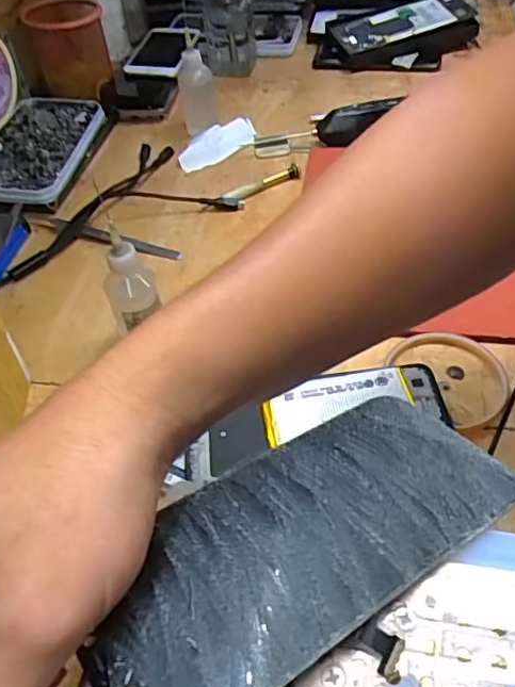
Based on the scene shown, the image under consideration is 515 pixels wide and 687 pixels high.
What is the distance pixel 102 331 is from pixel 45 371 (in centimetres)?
5.2

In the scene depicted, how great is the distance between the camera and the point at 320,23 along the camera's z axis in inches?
31.09

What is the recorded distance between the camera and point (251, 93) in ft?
2.295

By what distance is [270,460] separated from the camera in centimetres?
23.7

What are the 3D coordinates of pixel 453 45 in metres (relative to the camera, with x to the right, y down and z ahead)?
(0.243, -0.370, 0.732)

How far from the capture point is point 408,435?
24.6 cm

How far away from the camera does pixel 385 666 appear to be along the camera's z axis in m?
0.179

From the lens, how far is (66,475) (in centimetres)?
17.1

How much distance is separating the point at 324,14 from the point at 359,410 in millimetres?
701

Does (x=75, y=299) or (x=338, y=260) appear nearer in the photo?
(x=338, y=260)

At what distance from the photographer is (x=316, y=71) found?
726 millimetres

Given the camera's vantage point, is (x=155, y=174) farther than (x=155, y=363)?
Yes

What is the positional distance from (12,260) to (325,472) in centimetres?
38.4

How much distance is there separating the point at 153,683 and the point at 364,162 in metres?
0.194

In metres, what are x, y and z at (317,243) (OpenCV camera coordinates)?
(0.022, -0.038, 0.224)

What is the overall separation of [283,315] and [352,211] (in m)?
0.050

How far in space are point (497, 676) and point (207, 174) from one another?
516 millimetres

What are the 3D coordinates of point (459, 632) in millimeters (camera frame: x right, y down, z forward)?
(62, 89, 185)

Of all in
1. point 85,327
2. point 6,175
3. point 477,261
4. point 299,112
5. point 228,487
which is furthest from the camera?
point 299,112

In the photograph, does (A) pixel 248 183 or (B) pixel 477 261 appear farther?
(A) pixel 248 183

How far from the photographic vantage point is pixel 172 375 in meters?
0.199

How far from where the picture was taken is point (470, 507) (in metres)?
0.212

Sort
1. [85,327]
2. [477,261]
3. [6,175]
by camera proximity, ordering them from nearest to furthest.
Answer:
[477,261] < [85,327] < [6,175]
